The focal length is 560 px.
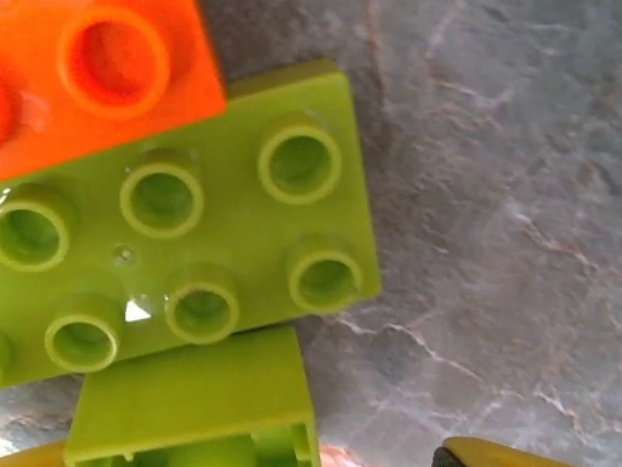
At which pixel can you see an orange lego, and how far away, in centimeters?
(19, 29), 4.8 centimeters

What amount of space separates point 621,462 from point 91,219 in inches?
4.58

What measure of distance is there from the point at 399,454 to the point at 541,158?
0.061 meters

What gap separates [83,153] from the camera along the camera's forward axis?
5.4cm

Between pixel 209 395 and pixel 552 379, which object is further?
pixel 552 379

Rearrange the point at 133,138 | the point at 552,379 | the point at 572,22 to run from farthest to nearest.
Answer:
the point at 552,379 > the point at 572,22 > the point at 133,138

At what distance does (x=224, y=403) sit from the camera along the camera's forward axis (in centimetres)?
7.1

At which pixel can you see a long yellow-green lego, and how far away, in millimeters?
[118,271], 69 millimeters

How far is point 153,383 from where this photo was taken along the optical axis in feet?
0.248

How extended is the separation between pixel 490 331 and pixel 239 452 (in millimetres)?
47

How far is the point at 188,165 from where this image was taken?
6.3 centimetres

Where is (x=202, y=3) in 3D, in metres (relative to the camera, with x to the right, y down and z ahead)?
(-0.013, -0.027, 0.066)

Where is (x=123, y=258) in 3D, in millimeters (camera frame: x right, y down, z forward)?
(-23, 3, 68)

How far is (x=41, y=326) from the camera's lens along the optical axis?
0.230 ft

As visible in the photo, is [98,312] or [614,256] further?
[614,256]

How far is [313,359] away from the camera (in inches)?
3.69

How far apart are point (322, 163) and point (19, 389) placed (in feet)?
0.207

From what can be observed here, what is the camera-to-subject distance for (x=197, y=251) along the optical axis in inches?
2.74

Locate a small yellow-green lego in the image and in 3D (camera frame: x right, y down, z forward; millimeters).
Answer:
(199, 460), at (-15, 31, 74)

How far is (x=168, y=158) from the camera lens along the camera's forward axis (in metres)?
0.062
